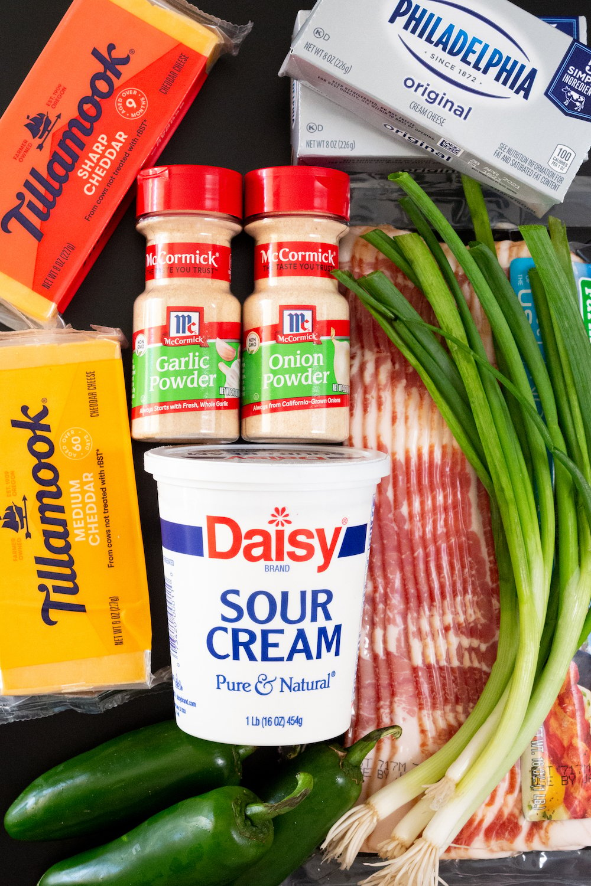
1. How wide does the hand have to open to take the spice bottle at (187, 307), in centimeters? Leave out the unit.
4.3
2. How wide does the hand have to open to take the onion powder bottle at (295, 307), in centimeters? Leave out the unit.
4.2
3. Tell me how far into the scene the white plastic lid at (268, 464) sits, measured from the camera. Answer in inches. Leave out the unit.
11.4
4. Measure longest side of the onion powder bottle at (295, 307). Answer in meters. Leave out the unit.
0.112
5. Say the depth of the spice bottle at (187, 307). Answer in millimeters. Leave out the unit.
342
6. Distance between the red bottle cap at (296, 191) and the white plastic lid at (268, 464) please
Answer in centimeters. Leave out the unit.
12.1
